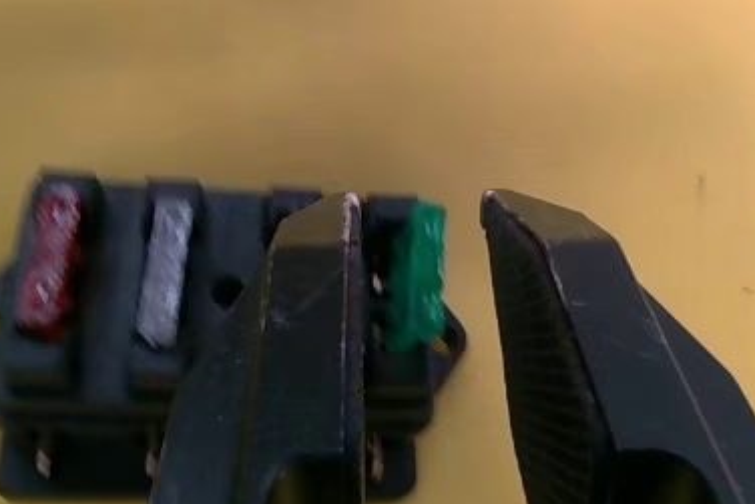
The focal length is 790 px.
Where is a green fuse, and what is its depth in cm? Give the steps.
Pixel: (418, 320)
Edge pixels: (415, 205), (415, 346)
Apparent span = 346 - 205 = 141 px
Real span ≈ 2.0 cm
Distance from the camera = focal length · real span / apparent span = 790 · 2.0 / 141 = 11.2 cm
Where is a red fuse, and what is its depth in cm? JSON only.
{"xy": [43, 310], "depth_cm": 10.3}
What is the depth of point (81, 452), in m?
0.114
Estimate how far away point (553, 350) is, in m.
0.069
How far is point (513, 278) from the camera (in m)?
0.088
